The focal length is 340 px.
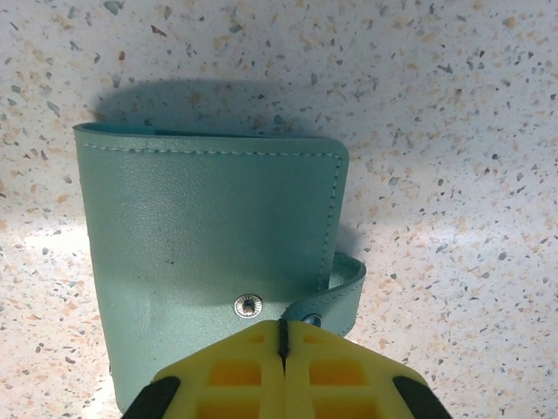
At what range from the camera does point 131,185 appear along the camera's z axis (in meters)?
0.09

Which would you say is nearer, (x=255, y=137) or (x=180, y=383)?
(x=180, y=383)

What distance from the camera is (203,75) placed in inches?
3.85

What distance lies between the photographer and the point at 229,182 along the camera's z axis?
0.291ft

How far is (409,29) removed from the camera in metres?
0.10

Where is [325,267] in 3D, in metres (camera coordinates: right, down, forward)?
(0.014, 0.017, 0.107)

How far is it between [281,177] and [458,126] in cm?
6.7

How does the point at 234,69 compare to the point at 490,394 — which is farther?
the point at 490,394

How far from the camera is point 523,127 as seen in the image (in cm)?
11.7

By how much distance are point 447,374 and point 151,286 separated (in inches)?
5.72

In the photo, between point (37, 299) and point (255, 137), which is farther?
point (37, 299)

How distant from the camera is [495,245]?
136 millimetres

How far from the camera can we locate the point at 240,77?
3.91 inches

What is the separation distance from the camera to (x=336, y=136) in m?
0.11

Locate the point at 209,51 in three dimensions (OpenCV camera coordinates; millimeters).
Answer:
(-20, -45, 95)

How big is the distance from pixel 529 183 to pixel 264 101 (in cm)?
10.3

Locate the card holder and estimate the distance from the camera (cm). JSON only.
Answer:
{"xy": [210, 236], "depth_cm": 9.4}

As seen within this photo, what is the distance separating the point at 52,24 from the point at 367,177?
0.331 ft
